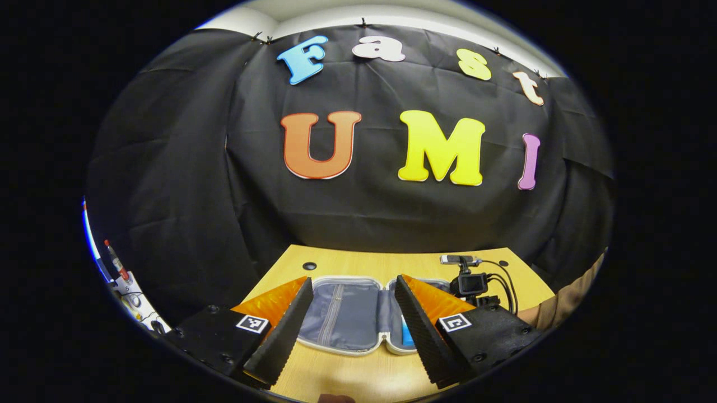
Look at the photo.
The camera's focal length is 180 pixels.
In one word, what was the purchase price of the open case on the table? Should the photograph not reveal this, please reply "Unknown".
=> Unknown
Looking at this photo, what's the depth of the open suitcase at (345,313)? Use a full sentence.
=> From where the picture was taken, the open suitcase at (345,313) is about 355 mm away.
Tell me how far it is between the wooden table at (369,260) and the open suitcase at (345,313). Use a full sentence.
=> The direct distance between the wooden table at (369,260) and the open suitcase at (345,313) works out to 303 mm.
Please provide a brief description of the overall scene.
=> An open case with a grey lining rests on a wooden table, in front of two dark gripper fingers with orange parts and square markers. Behind the table hangs a black cloth bearing colourful letters that spell "Fast UMI". Some black equipment with cables is at the right side of the table.
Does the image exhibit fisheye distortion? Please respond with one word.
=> Yes
Which of point (355,237) or point (395,272) is the shorter distance from the camera? Use a full sentence.
=> When point (355,237) and point (395,272) are compared by distance to the camera, the closer is point (395,272).
does the wooden table at (369,260) exceed 1000 mm in distance from the camera
Reply YES or NO.
=> NO.
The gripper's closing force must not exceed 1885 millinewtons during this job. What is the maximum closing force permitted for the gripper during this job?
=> 1885 millinewtons
